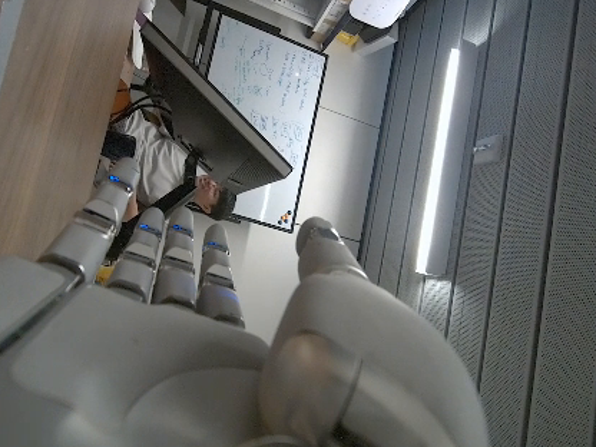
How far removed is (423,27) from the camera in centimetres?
251.9

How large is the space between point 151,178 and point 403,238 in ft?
5.202

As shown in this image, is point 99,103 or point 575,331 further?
point 575,331

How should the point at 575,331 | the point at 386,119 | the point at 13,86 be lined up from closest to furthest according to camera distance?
the point at 13,86 < the point at 575,331 < the point at 386,119

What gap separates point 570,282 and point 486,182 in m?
0.563

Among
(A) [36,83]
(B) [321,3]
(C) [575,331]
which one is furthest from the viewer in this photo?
(B) [321,3]

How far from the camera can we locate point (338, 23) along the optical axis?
232.8 cm

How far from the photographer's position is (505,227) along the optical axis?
1.635m

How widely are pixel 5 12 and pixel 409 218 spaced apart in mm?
2205

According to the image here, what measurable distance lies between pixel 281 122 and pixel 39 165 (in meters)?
1.987

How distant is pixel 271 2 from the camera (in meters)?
2.201

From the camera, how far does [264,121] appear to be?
2.096m

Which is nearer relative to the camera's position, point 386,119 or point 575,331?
point 575,331

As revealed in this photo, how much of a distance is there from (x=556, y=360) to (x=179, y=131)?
1.516 meters

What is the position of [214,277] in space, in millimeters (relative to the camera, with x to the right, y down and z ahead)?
(-38, 22, 138)

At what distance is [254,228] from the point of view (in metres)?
2.212

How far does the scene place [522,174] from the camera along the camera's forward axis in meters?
1.627

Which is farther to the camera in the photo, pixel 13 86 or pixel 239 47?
pixel 239 47

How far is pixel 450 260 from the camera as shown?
184.2 cm

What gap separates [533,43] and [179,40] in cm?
191.9

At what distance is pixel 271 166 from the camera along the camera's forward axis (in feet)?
2.085

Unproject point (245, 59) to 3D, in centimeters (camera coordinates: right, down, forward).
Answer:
(-35.6, -98.8, 205.8)

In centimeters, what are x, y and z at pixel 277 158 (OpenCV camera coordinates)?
(-4.6, -11.8, 63.0)
